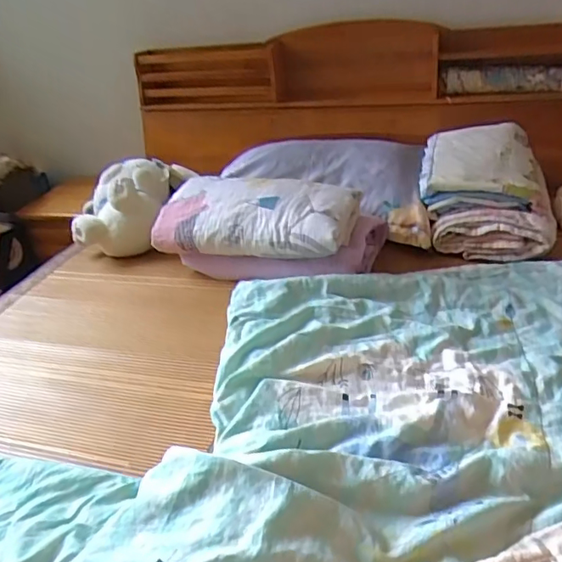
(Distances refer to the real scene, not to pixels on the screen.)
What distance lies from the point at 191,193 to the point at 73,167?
137.2cm

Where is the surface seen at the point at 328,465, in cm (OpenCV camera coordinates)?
(6.3, 24.7, 71.3)

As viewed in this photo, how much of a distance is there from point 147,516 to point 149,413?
31.0cm

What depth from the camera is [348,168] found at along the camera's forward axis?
1365mm

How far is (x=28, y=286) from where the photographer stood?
135.7cm

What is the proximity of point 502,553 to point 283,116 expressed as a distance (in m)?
1.328

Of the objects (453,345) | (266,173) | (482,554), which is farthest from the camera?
(266,173)

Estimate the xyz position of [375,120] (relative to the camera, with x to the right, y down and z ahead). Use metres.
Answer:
(0.278, -0.470, 1.567)

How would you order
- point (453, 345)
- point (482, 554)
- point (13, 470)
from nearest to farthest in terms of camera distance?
point (482, 554)
point (13, 470)
point (453, 345)

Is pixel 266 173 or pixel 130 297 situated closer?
pixel 130 297

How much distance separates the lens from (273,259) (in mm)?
1199

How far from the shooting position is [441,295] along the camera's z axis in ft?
3.593

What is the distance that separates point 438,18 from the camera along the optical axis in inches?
63.18

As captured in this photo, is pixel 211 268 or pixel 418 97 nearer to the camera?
pixel 211 268

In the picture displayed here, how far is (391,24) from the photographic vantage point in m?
1.504

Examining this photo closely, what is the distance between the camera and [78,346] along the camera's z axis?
112.5 centimetres

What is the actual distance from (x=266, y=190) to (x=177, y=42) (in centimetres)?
105.6

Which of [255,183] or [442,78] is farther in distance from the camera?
[442,78]

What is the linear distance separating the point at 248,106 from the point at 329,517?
1.311 m

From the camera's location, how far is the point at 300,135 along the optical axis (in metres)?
1.646

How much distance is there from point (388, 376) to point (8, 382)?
28.62 inches

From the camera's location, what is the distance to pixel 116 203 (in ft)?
4.397

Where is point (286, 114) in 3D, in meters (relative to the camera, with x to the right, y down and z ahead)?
(0.017, -0.516, 1.652)
